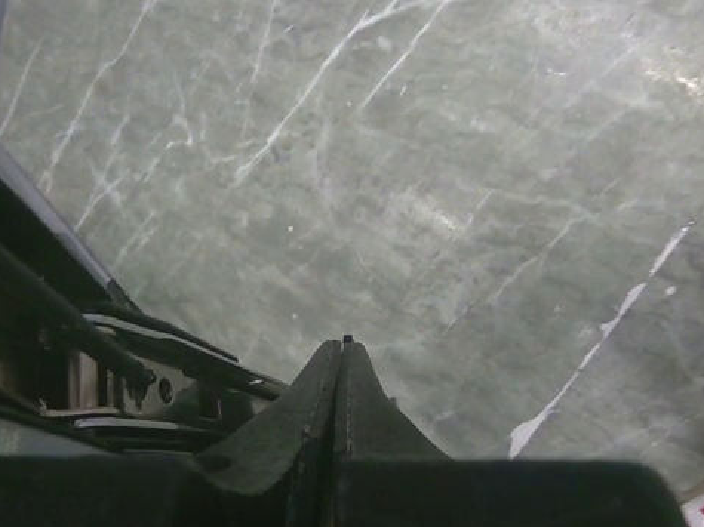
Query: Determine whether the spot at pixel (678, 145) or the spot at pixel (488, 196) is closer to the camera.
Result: spot at pixel (678, 145)
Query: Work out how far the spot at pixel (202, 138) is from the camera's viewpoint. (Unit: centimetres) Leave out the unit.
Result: 33.5
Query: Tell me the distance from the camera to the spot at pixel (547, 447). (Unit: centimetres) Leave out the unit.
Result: 22.1
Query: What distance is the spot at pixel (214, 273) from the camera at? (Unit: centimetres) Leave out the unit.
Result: 33.6
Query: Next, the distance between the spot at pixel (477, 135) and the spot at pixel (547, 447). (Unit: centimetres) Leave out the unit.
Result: 12.5
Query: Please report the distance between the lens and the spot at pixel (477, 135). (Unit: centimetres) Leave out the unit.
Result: 23.2
